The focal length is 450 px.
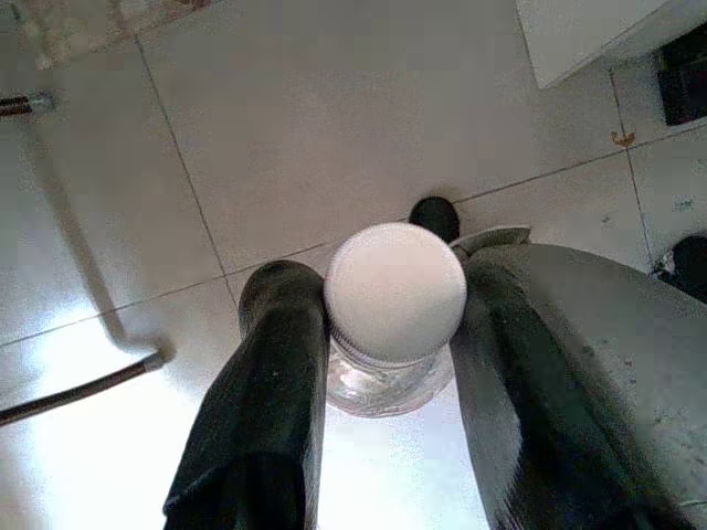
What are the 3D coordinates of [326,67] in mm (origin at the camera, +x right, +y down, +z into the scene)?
(-40, -254, 578)

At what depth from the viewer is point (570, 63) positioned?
1.511ft

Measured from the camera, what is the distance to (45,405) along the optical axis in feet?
1.93

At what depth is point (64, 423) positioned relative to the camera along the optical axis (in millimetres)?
721

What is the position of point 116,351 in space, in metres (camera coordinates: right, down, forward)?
(-0.372, 0.136, 0.685)

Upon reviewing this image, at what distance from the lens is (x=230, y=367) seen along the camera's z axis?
2.61 inches

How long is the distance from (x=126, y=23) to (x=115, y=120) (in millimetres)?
128

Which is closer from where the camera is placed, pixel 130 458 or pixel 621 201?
pixel 621 201

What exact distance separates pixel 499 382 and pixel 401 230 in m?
0.04

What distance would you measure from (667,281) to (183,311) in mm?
675

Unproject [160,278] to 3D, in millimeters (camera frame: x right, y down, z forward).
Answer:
(-291, 23, 658)

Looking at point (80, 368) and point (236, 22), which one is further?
point (80, 368)

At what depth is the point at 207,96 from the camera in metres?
0.60

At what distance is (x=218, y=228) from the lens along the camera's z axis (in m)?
0.64

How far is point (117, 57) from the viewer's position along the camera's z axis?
0.60 m

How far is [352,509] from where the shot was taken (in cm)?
69.5

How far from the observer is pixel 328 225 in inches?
24.36

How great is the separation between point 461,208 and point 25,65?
2.081ft

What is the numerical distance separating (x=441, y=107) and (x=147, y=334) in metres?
0.54

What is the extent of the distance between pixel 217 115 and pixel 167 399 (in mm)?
435
